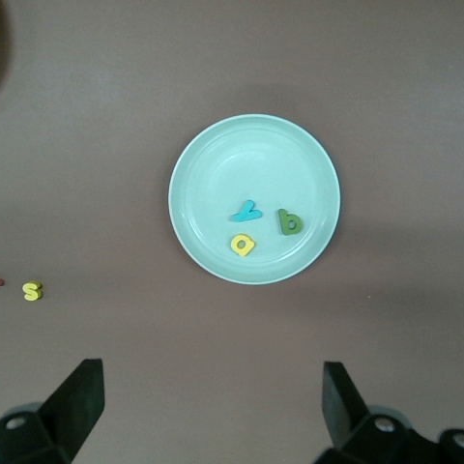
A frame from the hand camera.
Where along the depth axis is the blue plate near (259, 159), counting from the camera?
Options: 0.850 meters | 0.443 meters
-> 0.443 meters
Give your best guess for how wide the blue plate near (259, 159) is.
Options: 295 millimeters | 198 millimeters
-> 198 millimeters
